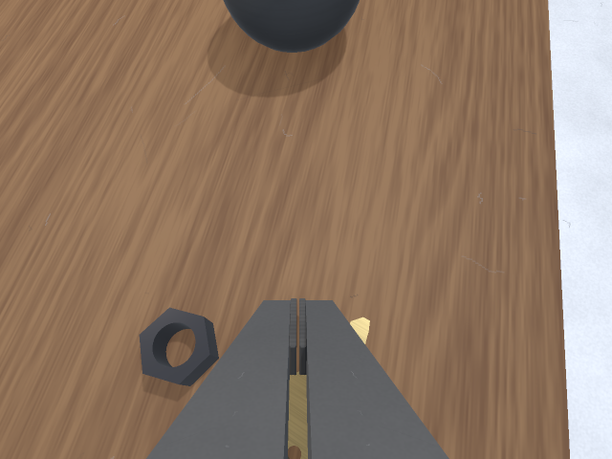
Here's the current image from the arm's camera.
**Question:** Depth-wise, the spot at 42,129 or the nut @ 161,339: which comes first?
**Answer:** nut @ 161,339

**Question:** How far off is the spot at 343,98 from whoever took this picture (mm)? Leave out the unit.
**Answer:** 159

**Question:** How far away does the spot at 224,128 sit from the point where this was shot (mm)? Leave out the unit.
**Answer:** 157

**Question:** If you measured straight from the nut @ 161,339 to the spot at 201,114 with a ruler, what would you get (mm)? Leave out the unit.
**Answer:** 91

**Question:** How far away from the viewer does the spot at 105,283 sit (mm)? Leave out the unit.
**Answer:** 132

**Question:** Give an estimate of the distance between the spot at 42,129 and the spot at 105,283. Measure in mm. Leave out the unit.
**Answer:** 78

